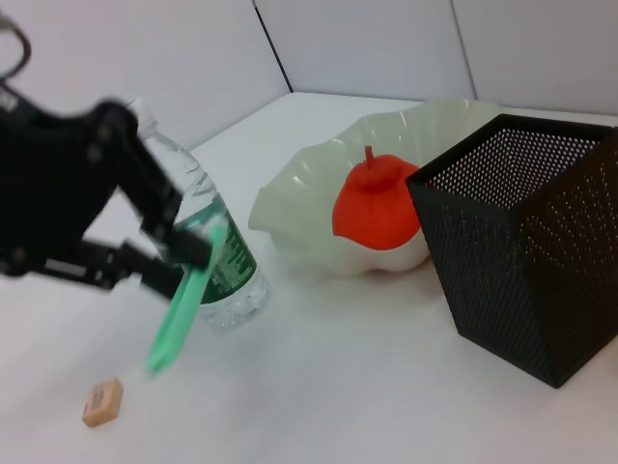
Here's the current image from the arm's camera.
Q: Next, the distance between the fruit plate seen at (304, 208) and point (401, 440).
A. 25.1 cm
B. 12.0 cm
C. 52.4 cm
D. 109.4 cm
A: A.
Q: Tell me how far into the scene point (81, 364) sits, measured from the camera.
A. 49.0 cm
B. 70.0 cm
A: A.
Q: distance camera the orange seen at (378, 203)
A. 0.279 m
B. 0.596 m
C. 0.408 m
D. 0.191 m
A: C.
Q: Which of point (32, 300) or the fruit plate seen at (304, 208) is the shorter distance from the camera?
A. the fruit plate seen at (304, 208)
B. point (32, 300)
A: A.
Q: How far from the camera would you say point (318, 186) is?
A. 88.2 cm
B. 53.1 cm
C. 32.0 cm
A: B.
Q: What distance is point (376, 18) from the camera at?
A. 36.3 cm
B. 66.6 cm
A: B.
